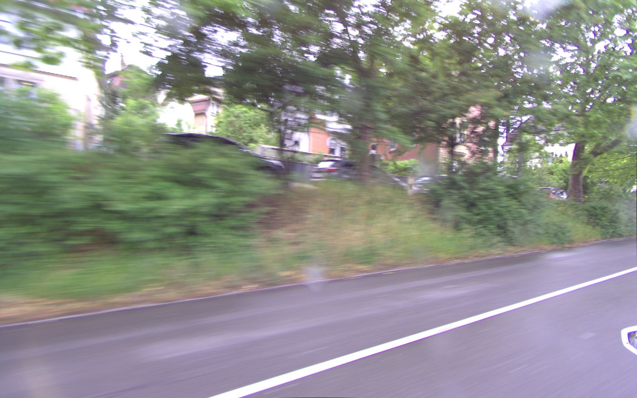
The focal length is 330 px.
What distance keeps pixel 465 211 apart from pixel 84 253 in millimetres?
10447

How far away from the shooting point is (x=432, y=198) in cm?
1218

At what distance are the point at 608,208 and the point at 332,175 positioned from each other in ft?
49.2

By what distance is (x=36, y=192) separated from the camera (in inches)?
209

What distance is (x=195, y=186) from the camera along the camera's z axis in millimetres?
7210

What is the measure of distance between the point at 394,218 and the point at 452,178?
10.9 feet

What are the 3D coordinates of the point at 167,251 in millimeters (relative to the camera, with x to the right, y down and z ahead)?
(-2875, 900, 6096)

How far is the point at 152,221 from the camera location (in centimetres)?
610

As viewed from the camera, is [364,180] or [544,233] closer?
[364,180]

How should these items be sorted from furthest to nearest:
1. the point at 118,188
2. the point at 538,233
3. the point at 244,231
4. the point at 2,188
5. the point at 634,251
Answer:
the point at 538,233 → the point at 634,251 → the point at 244,231 → the point at 118,188 → the point at 2,188

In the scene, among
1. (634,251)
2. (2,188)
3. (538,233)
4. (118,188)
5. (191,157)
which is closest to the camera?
(2,188)

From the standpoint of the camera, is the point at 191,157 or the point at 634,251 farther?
the point at 634,251

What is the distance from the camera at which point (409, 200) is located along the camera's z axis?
12.0 metres

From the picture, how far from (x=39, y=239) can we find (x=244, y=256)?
10.7ft

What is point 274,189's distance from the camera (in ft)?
24.2

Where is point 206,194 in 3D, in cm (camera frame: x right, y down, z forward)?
(-206, -13, 587)

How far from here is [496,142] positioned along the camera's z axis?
542 inches

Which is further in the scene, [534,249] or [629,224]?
[629,224]

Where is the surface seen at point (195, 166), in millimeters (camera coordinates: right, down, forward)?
(-2760, -737, 7182)

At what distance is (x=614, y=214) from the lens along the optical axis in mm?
16564

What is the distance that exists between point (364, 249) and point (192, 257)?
4.03 m

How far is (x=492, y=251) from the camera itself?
34.7ft

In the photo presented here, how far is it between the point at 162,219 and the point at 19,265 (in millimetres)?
2033
